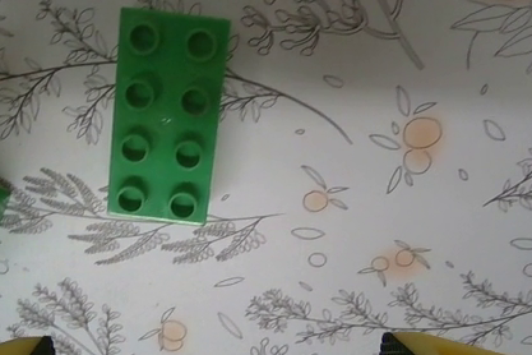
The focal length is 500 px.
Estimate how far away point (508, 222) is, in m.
0.177
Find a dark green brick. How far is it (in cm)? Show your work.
Location: (162, 115)
Edge pixels: (156, 218), (175, 13)
Size in pixels = √((175 - 156)² + (218 - 13)²) = 206 px
Physical size ≈ 6.2 cm
Depth = focal length × physical size / size in pixels = 500 × 6.2 / 206 = 15.0 cm
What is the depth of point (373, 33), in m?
0.159
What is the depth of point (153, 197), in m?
0.155
